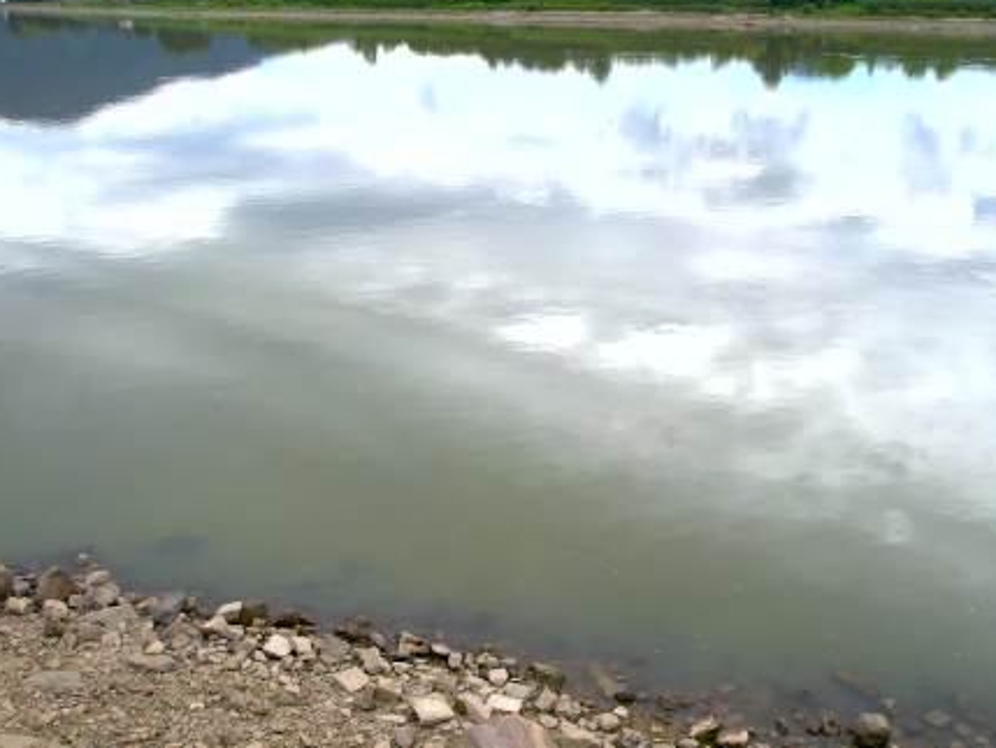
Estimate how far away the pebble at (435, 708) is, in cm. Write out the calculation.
Opposite edges: (410, 708), (454, 708)
Physical span ~ 32.2 cm
Span in pixels = 454 - 410 = 44 px
Focal length ~ 1020 px
Distance = focal length * physical span / span in pixels = 1020 * 32.2 / 44 = 746.5 cm
